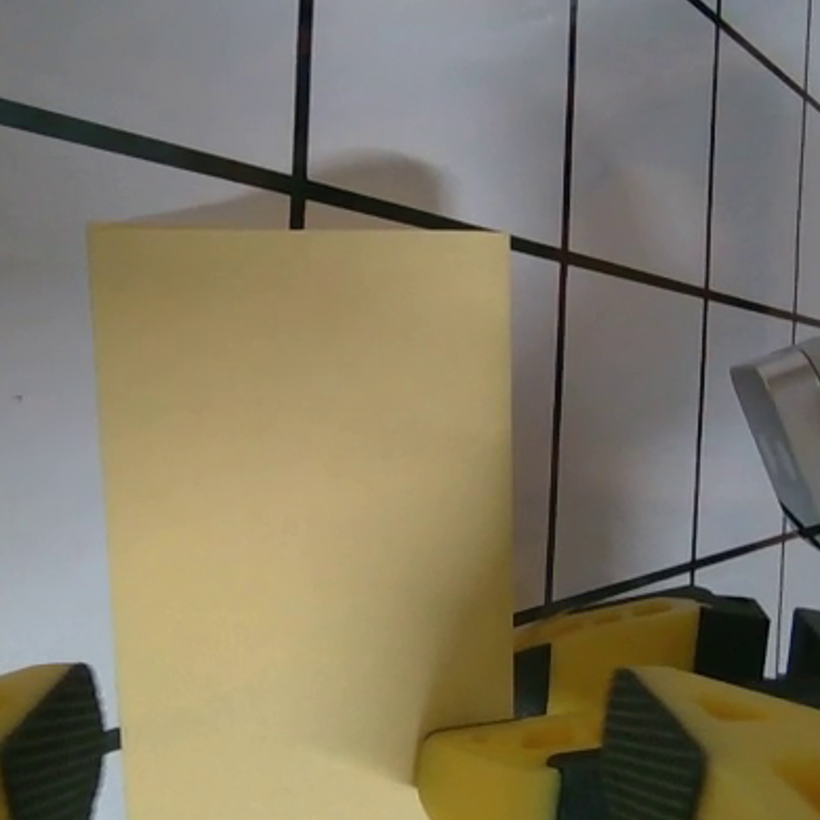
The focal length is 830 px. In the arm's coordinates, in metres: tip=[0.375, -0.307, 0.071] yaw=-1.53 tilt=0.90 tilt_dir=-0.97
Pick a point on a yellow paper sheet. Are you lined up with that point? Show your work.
Yellow paper sheet: at (305, 383)
Spot straight below the gripper: (83, 603)
Gap right in the picture ≈ 0.045 m
Gap up in the picture ≈ 0.036 m
Picture right, in the arm's axes = (cos(yaw), sin(yaw)) = (cos(-1.53), sin(-1.53)) = (0.041, -0.999)
Picture up, in the arm's axes = (-sin(yaw), cos(yaw)) = (0.999, 0.041)
Move = gap right × picture right + gap up × picture up = 0.045 × (0.041, -0.999) + 0.036 × (0.999, 0.041) = (0.038, -0.043) m
New position = tip + move = (0.375, -0.307) + (0.038, -0.043) = (0.413, -0.350) m
Length of the move = √(0.038² + (-0.043)²) = 0.057 m
Lined up (within 0.02 m)? 0.057 ≥ 0.02, so no
